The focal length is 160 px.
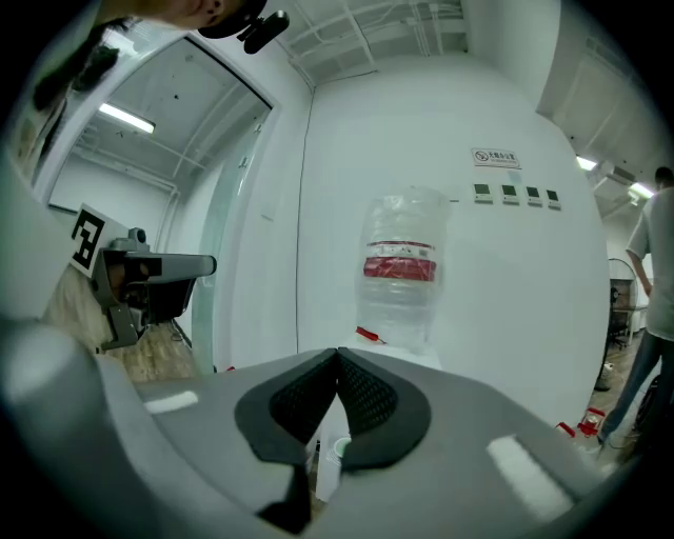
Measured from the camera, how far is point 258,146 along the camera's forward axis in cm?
87.5

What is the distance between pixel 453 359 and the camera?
51.0cm

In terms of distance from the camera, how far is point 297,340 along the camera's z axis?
0.820m

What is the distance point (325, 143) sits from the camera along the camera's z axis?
3.228 feet

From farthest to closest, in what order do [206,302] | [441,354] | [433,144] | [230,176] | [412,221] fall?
[230,176]
[206,302]
[433,144]
[441,354]
[412,221]

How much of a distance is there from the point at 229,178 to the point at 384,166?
114.6 cm

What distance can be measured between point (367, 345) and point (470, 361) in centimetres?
46.6

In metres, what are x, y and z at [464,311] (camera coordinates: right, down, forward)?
(0.515, 0.177, 0.530)

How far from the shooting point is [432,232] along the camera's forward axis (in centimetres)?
42.2

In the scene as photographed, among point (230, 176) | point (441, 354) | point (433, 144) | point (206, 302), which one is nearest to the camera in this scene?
point (441, 354)

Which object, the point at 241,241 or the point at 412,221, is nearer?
the point at 412,221

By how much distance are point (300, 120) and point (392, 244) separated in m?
1.589

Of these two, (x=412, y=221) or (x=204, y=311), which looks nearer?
(x=412, y=221)

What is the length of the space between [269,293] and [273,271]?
143 millimetres

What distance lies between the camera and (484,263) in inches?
20.46

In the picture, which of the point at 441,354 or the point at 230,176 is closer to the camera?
the point at 441,354

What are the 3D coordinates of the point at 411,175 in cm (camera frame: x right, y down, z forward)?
(37.8, -47.0, 70.5)

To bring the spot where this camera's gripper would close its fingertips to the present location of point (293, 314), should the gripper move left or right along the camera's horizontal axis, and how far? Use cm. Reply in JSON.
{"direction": "left", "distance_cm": 23.8}

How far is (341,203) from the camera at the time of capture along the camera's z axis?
2.756ft

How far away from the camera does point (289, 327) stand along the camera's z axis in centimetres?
85.5

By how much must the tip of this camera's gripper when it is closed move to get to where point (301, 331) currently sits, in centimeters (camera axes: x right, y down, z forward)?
(-18.4, 29.2, 70.8)

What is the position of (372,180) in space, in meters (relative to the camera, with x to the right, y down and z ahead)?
(0.190, -0.469, 0.788)

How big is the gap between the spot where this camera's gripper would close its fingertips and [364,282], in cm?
39.3

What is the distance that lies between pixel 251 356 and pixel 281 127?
170.8 centimetres

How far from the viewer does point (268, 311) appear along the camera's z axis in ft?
3.078

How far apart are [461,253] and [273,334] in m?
1.078

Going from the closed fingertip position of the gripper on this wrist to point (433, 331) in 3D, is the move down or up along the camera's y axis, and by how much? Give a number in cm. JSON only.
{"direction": "down", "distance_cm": 20.9}
